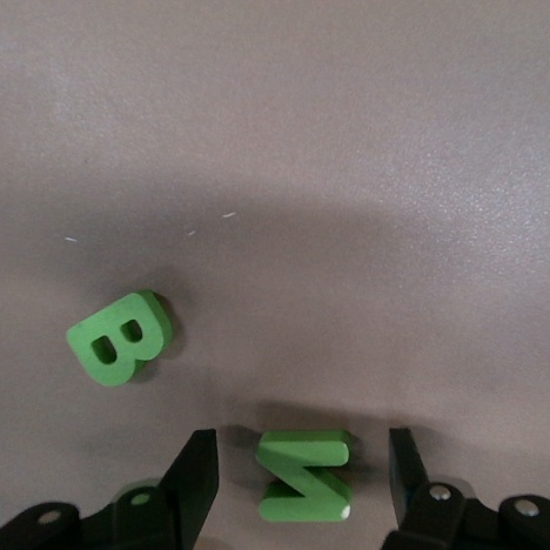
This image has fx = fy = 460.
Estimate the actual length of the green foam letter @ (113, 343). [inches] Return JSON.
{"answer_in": 1.3}
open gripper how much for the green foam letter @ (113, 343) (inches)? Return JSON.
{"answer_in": 0.9}
